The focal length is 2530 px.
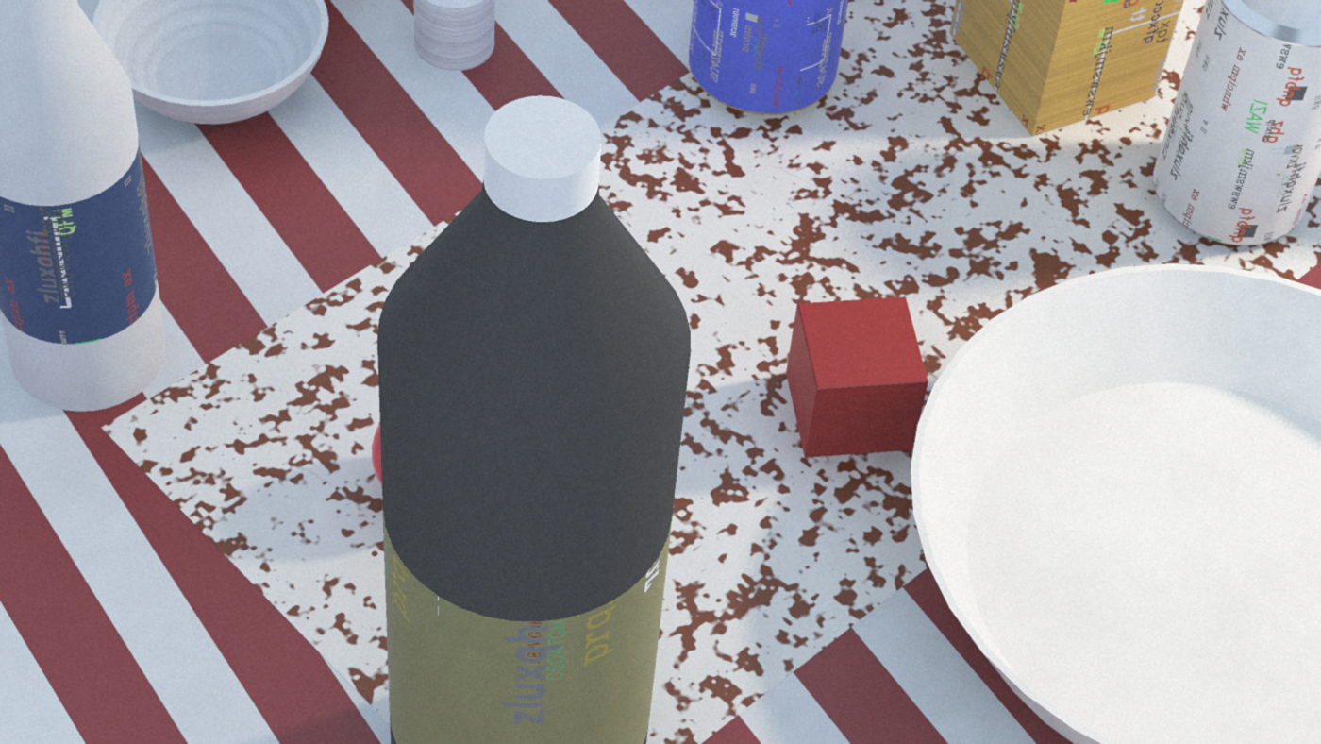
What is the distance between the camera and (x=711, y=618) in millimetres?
933

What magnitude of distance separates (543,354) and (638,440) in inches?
1.64

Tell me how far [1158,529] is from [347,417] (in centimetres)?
31.5

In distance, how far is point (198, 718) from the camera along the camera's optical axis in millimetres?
892

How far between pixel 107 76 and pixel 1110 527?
40.8cm

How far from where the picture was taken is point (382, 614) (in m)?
0.925

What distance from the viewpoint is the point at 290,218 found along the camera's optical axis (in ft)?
3.437

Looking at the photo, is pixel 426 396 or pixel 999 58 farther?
pixel 999 58

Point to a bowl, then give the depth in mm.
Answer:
[213,53], 1101 mm

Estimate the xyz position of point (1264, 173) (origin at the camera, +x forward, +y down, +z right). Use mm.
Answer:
(1034, -81, 247)

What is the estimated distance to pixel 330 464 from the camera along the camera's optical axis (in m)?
0.967

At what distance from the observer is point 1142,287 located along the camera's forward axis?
1.000 metres

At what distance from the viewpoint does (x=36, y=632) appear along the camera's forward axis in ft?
2.988

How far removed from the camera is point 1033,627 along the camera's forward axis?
0.935 metres

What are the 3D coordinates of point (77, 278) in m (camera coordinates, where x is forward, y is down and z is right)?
(0.919, -0.034, -0.212)

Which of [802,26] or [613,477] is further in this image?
[802,26]

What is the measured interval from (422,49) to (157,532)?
27.4 centimetres

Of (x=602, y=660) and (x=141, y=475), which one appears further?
(x=141, y=475)
